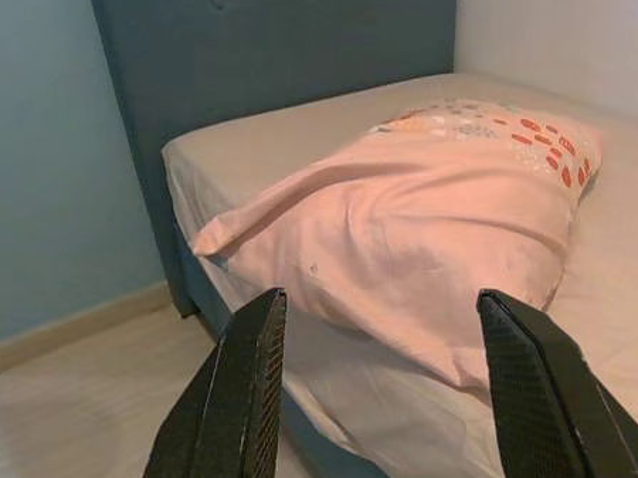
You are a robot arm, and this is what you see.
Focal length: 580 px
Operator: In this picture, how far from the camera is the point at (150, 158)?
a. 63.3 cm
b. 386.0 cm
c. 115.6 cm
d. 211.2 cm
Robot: c. 115.6 cm
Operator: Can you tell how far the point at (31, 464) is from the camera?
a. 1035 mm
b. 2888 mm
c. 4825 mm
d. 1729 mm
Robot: a. 1035 mm
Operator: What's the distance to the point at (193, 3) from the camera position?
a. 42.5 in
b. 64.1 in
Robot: a. 42.5 in
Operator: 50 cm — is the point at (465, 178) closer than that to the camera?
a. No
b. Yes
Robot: a. No
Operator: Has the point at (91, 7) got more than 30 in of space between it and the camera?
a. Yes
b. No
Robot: a. Yes
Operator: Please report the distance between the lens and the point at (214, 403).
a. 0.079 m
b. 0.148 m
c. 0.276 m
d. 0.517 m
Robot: a. 0.079 m
